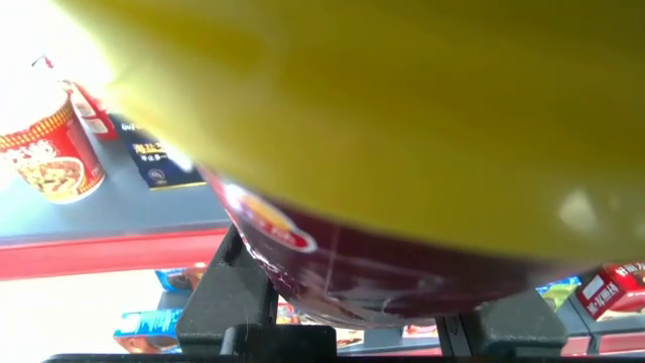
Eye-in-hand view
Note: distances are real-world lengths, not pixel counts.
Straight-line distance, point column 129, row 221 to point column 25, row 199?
Around 13.5 centimeters.
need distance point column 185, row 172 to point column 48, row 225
Just about 14.3 centimeters.
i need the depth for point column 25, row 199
Maybe 36.3 centimeters.
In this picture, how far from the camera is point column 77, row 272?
Maybe 33.6 centimeters.
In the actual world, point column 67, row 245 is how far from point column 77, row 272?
approx 3.0 centimeters
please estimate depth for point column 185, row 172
Close to 35.2 centimeters.
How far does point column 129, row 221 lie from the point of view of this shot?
Roughly 33.4 centimeters from the viewpoint.
